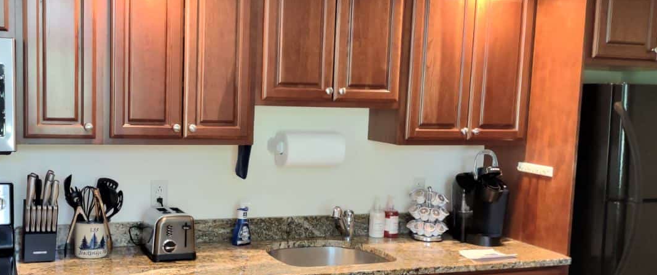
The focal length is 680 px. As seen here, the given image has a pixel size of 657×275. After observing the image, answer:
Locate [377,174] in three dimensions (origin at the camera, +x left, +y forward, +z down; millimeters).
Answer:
(-237, 3342, 179)

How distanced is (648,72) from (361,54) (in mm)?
1574

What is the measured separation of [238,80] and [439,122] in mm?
942

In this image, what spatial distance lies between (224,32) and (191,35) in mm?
132

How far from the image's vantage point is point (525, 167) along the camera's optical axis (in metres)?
3.25

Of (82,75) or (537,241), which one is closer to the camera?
(82,75)

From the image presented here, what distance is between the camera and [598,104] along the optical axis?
117 inches

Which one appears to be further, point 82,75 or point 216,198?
point 216,198

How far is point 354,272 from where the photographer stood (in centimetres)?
258

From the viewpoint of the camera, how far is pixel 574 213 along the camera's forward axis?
3.09 meters

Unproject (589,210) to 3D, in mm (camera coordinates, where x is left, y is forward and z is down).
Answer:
(-1108, 3013, 315)

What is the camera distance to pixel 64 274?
2.34 metres

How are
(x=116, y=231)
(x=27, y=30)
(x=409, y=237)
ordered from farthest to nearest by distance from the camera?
(x=409, y=237), (x=116, y=231), (x=27, y=30)

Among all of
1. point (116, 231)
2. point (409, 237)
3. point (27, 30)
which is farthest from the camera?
point (409, 237)

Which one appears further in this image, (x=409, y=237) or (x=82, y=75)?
(x=409, y=237)

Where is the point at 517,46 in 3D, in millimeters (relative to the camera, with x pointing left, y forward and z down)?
(-848, 3166, -413)

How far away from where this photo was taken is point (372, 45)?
2.90 metres

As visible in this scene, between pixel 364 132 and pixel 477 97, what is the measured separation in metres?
0.55

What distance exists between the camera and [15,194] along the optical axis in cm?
265

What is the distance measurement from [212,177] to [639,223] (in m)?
1.81

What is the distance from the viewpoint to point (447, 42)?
9.94ft

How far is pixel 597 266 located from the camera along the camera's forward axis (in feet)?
9.84

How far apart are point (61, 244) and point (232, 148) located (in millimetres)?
831
